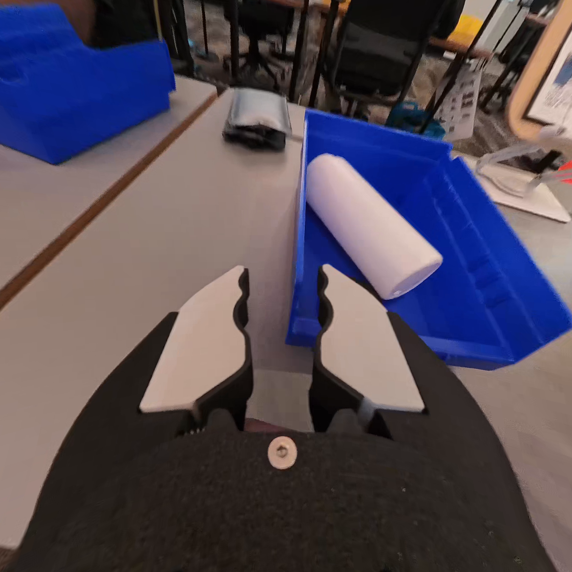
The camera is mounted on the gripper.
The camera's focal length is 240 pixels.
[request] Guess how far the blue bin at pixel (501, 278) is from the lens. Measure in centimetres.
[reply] 23.0 centimetres
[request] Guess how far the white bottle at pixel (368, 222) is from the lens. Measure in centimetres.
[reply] 26.0 centimetres
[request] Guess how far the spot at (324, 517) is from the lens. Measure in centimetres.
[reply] 4.1 centimetres
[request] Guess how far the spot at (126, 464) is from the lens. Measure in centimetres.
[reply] 5.1 centimetres
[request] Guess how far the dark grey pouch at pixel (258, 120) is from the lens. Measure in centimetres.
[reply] 41.9 centimetres
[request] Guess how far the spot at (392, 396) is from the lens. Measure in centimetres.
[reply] 6.4 centimetres
